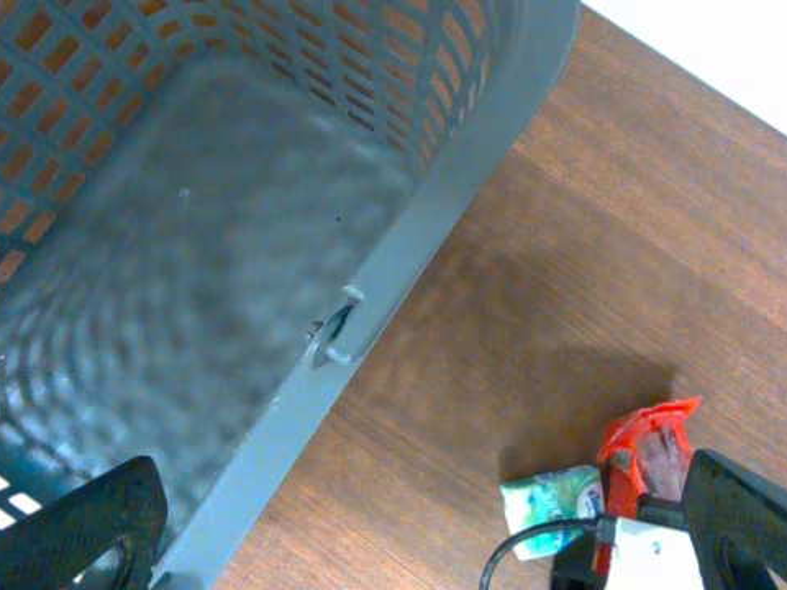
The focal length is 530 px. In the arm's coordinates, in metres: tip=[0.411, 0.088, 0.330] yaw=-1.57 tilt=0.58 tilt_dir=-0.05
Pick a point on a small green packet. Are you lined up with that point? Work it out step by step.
Small green packet: at (548, 497)
Spot straight below the gripper: (413, 390)
Gap right in the picture ≈ 0.103 m
Gap up in the picture ≈ -0.078 m
Picture right, in the arm's axes = (cos(yaw), sin(yaw)) = (cos(-1.57), sin(-1.57)) = (0.001, -1.000)
Picture up, in the arm's axes = (-sin(yaw), cos(yaw)) = (1.000, 0.001)
Move = gap right * picture right + gap up * picture up = 0.103 * (0.001, -1.000) + (-0.078) * (1.000, 0.001) = (-0.078, -0.103) m
Target = tip + move = (0.411, 0.088) + (-0.078, -0.103) = (0.333, -0.015) m
Length of the move = sqrt((-0.078)^2 + (-0.103)^2) = 0.129 m
Lined up (within 0.02 m)? 0.129 >= 0.02, so no
